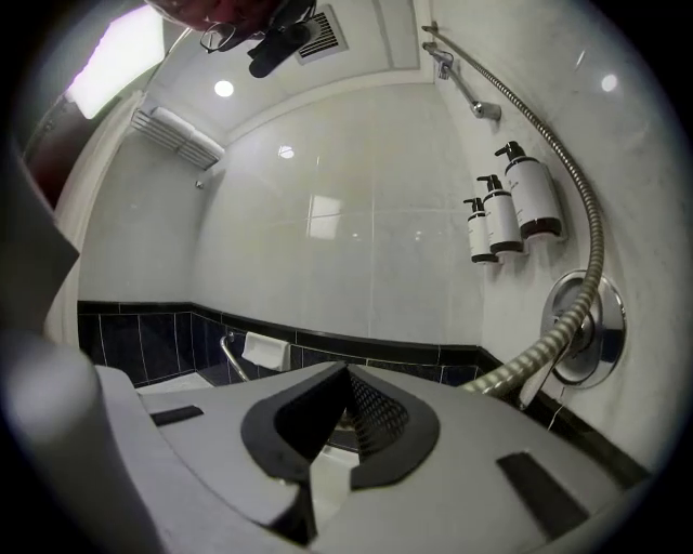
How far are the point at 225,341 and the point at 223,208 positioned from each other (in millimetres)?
732

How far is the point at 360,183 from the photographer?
1.720ft

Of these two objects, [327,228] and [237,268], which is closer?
[327,228]

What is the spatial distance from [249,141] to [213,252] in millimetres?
768

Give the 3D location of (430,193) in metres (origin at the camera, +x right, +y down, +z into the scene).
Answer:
(0.260, -0.279, 0.452)

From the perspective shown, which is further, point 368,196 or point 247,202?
point 247,202

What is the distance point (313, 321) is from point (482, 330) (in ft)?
1.728

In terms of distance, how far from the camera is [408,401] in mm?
64

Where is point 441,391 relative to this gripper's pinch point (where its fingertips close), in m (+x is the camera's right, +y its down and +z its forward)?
(0.056, 0.005, -0.037)

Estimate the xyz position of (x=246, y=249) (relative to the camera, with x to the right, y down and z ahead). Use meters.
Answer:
(-0.463, -0.143, 0.665)

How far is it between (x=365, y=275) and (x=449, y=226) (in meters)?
0.297

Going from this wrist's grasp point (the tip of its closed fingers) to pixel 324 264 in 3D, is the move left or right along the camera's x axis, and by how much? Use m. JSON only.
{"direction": "left", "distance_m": 0.074}

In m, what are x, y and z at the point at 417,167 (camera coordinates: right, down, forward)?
(0.235, -0.389, 0.468)

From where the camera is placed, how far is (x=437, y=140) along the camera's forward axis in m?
0.450

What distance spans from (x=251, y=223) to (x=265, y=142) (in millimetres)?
543

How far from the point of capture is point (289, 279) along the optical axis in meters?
0.578

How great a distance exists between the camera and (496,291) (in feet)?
1.071

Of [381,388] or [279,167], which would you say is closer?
[381,388]

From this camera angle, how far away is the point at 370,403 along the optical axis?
7.9 centimetres

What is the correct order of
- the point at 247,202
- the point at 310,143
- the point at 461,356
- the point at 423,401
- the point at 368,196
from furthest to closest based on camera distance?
the point at 247,202 → the point at 310,143 → the point at 368,196 → the point at 461,356 → the point at 423,401

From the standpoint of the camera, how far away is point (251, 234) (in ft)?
2.174

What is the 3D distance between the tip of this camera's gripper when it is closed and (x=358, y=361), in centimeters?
43.0

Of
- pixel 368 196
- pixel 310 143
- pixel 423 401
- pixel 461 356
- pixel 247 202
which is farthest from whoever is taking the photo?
pixel 247 202

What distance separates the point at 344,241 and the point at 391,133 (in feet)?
1.604

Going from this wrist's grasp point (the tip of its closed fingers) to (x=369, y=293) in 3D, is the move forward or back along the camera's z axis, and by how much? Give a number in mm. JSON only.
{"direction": "forward", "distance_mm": 382}

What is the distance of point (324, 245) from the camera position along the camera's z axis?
545 mm

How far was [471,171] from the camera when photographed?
1.327 feet
